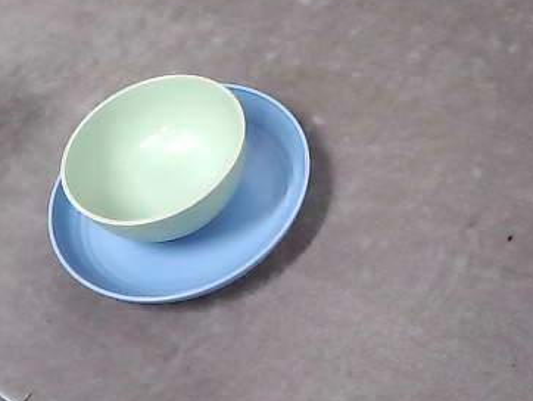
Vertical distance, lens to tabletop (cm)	37.5
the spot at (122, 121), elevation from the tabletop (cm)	4.2
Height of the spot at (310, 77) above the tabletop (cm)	0.0
